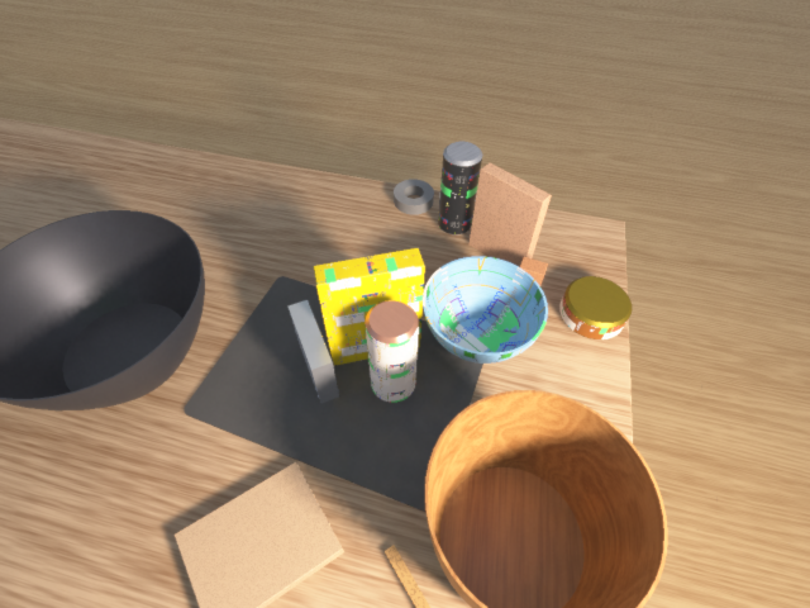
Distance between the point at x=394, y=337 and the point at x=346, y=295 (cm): 7.3
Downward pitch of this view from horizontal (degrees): 52
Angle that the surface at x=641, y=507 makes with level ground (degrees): 85
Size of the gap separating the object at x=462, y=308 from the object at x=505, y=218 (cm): 5.8
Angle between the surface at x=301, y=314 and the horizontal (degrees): 0
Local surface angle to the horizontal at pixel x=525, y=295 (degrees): 69
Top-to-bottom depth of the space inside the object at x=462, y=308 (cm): 7.4
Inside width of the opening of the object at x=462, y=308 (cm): 13.9
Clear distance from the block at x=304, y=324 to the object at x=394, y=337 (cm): 3.9
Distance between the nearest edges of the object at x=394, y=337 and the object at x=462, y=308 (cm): 2.5
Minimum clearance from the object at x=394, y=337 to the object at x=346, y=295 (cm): 1.5
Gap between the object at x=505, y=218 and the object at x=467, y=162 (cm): 1.7
